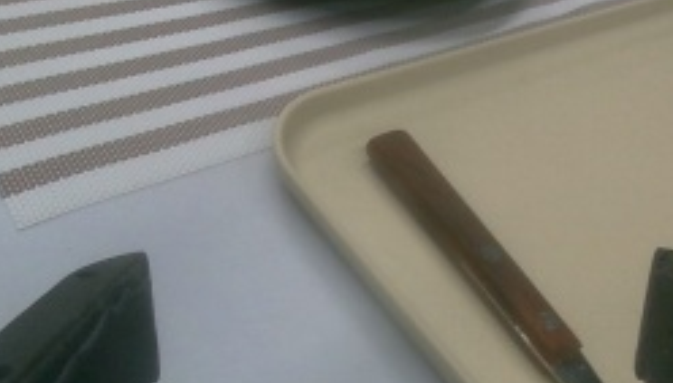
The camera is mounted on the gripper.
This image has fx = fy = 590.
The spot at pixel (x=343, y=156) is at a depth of two hundred twenty millimetres.
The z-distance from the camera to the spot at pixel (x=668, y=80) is two hundred ninety-nine millimetres.
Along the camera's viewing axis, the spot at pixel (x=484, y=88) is two hundred sixty-six millimetres out.
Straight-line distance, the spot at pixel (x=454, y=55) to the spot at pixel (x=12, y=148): one hundred seventy-eight millimetres.
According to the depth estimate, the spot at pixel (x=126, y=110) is two hundred twenty-four millimetres from the camera.
